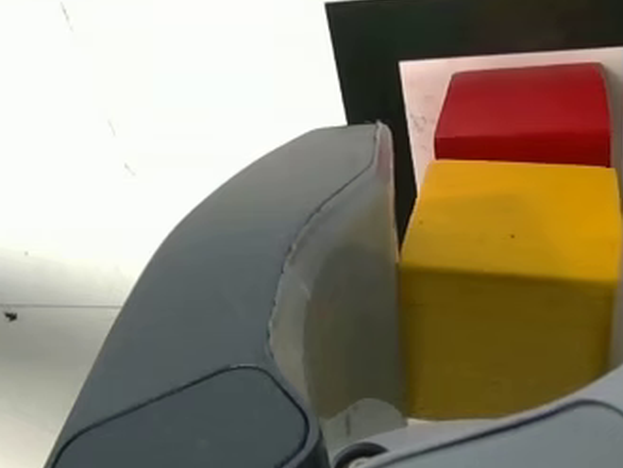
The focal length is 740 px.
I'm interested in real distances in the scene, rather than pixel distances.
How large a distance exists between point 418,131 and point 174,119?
7.7 cm

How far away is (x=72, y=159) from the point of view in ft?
0.834

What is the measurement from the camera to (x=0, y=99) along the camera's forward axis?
0.248 metres

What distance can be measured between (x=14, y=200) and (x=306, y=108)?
0.120m

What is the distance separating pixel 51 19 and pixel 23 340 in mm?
149

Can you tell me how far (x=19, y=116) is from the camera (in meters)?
0.249

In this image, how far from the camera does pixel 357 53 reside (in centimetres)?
20.4

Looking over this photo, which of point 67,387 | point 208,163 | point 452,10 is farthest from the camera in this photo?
point 67,387

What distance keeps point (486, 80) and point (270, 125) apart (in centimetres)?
6.8

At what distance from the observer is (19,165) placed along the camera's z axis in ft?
0.860

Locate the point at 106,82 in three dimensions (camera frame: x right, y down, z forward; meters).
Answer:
(-0.062, -0.047, 0.232)

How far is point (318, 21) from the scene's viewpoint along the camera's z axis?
0.662ft

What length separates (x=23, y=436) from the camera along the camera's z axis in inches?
14.22

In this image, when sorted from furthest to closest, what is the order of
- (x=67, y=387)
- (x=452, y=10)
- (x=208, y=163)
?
(x=67, y=387), (x=208, y=163), (x=452, y=10)

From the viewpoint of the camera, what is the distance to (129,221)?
0.264 metres

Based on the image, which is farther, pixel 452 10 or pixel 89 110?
pixel 89 110

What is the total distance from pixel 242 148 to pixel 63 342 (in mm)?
132

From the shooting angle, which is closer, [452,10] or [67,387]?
[452,10]

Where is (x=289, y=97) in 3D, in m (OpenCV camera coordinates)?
(-0.006, -0.041, 0.218)

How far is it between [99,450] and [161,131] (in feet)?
0.575

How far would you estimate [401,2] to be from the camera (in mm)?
192

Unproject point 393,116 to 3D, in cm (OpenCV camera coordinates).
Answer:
(2.4, -3.4, 21.3)
